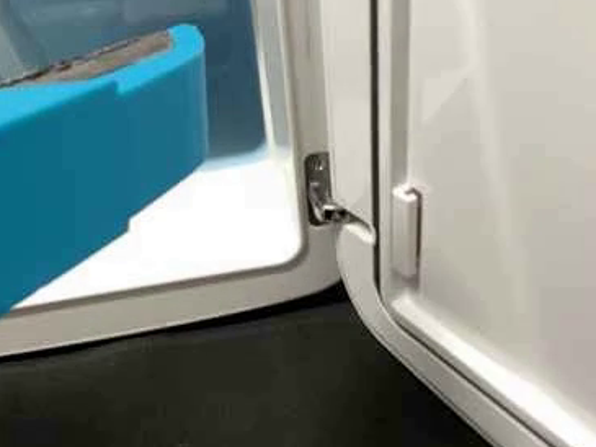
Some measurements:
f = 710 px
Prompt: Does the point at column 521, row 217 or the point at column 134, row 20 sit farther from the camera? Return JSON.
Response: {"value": "point at column 134, row 20"}

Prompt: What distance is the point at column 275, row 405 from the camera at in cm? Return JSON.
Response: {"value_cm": 28.6}

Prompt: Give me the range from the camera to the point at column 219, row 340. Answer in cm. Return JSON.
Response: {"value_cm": 31.6}

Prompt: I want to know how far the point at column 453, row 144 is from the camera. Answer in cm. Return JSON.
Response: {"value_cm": 21.7}

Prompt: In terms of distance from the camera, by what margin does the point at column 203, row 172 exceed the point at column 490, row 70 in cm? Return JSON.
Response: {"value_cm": 18.1}

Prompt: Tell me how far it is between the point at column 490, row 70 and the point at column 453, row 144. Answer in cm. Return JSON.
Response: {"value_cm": 3.0}

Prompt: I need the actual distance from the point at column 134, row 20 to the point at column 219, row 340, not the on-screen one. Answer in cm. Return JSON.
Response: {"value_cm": 23.2}

